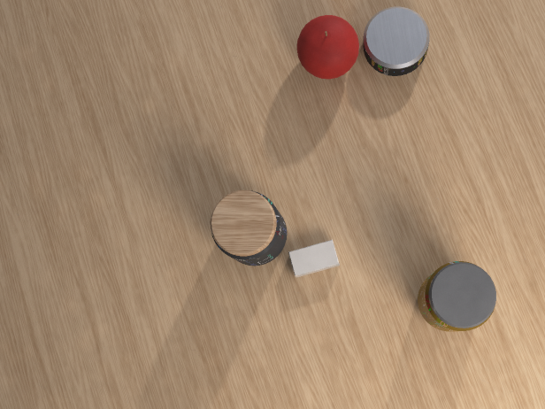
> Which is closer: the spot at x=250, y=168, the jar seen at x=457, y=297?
the jar seen at x=457, y=297
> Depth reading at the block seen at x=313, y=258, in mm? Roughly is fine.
880 mm
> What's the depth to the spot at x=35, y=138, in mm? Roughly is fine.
981 mm
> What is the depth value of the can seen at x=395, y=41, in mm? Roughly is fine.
903 mm
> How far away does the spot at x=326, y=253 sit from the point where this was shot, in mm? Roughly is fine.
879 mm
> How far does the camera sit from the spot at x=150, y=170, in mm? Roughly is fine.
951 mm
